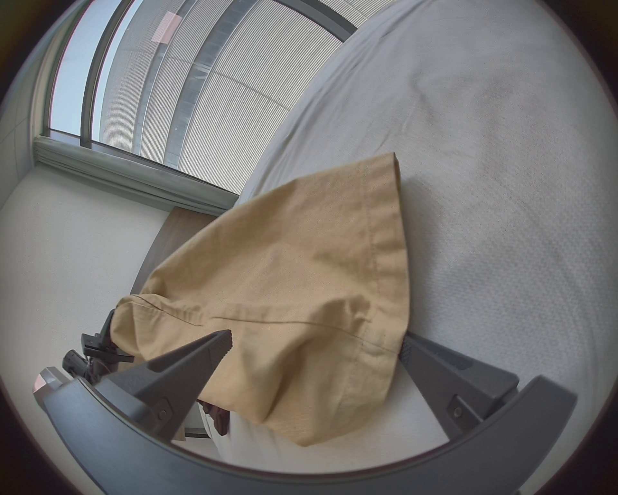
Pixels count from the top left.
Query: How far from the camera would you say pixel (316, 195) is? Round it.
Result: around 5 inches
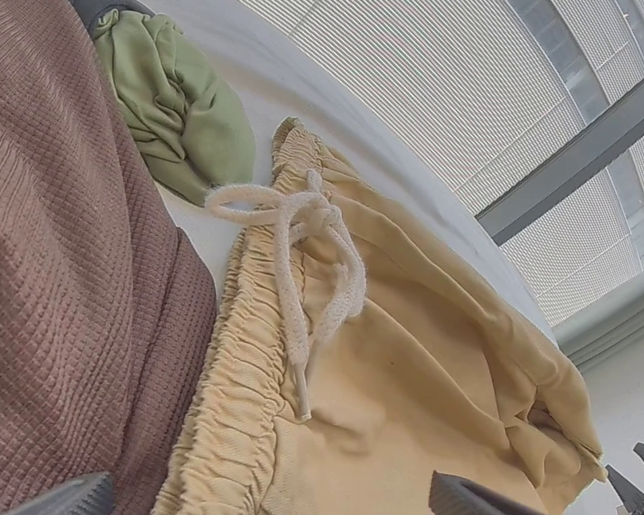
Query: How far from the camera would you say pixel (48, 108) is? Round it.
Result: around 3 inches
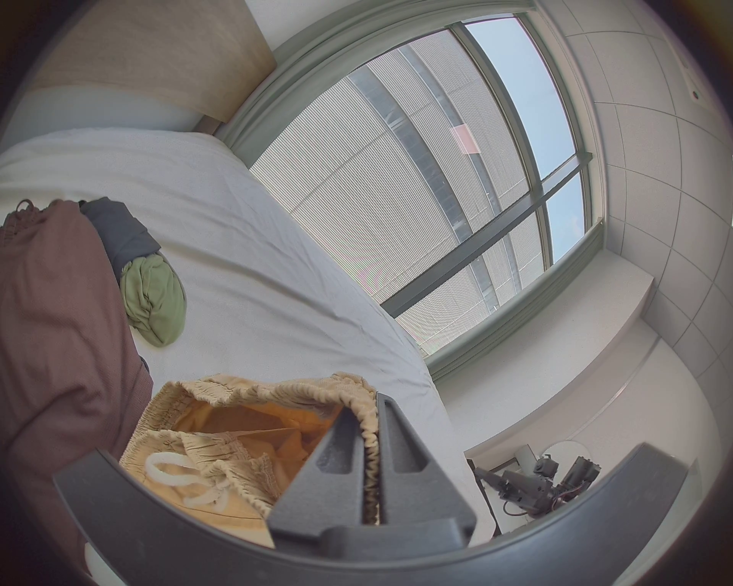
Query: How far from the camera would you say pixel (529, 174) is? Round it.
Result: around 47 inches
